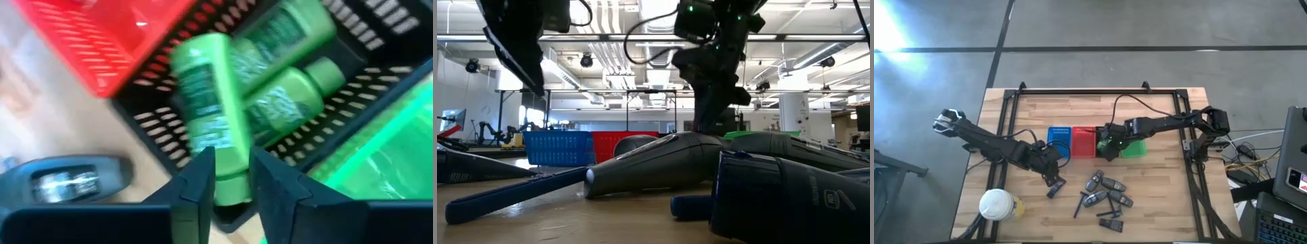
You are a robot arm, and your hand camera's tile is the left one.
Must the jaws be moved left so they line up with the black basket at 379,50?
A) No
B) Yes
A

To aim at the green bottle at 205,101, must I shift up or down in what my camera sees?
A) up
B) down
A

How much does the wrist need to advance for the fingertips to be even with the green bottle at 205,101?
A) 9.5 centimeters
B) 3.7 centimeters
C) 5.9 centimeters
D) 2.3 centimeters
D

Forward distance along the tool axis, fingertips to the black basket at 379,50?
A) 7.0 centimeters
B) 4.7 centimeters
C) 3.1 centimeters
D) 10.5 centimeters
B

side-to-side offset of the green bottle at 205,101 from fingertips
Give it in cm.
left by 1.6 centimeters

